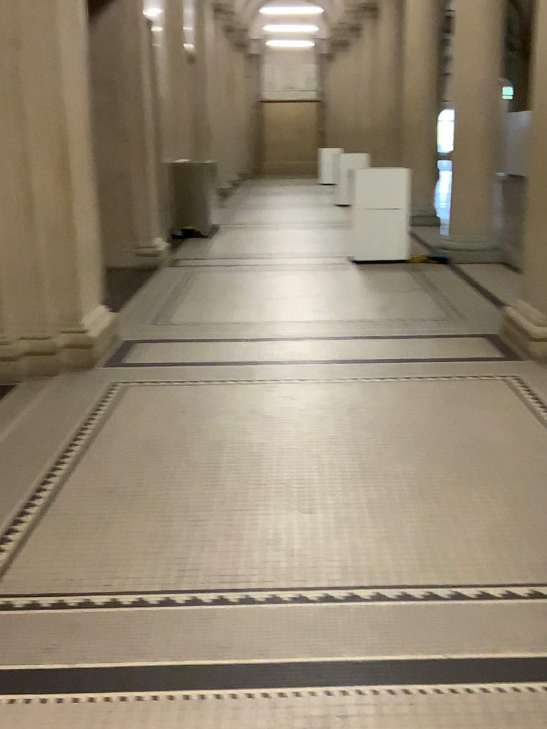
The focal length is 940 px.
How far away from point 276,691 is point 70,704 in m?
0.52

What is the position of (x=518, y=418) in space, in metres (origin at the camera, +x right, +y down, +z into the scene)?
(1.19, 0.27, 4.51)

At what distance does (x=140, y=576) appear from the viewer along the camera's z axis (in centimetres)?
303

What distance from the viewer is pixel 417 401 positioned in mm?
4824

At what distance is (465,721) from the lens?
2.22 m

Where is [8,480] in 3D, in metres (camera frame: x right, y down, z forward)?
(-1.10, 0.48, 3.93)

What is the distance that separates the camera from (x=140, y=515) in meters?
3.53

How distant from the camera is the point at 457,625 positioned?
2.66 meters

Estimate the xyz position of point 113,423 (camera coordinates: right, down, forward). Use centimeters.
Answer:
(-78, 29, 464)

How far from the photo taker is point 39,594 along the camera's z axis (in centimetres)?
292

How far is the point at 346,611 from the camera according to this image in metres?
2.76

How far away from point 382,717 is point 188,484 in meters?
1.73

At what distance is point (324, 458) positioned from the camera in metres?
4.08

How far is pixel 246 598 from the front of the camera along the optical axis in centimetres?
286
